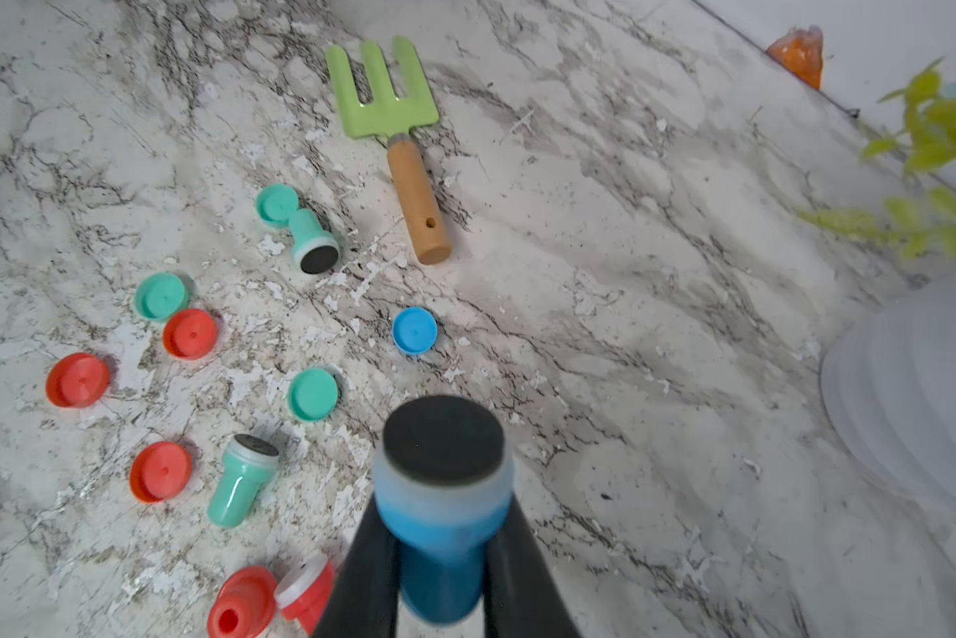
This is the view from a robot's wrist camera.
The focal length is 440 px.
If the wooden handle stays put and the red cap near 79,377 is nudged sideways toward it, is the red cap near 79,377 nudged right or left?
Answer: right
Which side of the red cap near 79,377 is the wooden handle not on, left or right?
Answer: left
